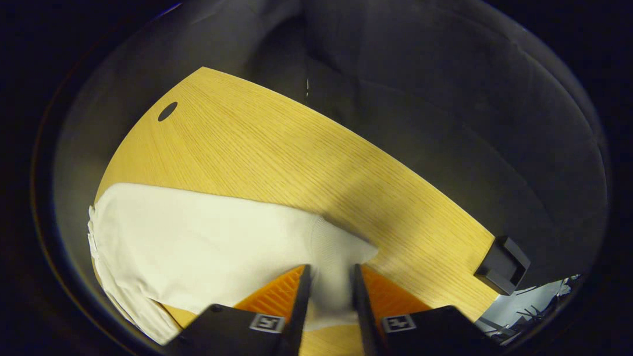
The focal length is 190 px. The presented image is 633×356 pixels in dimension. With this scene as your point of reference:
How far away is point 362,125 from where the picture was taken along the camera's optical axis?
2.183 ft

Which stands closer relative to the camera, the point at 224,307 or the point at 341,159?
the point at 224,307

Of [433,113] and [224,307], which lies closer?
[224,307]

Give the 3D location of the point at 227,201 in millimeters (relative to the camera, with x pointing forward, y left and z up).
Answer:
(169, 88, -25)

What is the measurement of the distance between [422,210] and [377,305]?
0.329 feet

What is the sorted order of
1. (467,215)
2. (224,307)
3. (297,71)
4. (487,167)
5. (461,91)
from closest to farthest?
(224,307) → (467,215) → (461,91) → (487,167) → (297,71)

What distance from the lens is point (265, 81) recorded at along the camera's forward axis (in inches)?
22.17

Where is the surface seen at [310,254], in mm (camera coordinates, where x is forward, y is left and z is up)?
(136, 5, -68)

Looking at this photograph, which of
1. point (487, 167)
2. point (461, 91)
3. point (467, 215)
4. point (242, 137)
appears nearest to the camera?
point (467, 215)

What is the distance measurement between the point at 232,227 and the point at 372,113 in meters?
0.576

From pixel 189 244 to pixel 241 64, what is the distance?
0.562m

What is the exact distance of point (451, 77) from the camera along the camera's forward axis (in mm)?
279

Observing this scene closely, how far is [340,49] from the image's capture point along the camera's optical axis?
416mm

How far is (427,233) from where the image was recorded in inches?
5.17

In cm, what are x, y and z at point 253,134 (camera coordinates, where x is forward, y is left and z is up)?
(20.2, 7.2, 5.7)

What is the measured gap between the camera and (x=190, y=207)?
0.566 feet

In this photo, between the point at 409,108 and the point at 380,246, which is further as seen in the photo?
the point at 409,108

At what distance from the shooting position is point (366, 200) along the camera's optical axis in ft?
0.497

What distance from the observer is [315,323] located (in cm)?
10.6

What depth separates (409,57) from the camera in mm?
312

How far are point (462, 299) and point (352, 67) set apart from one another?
61.9cm

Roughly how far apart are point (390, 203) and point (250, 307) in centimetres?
13.6

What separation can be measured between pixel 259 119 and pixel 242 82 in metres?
0.131
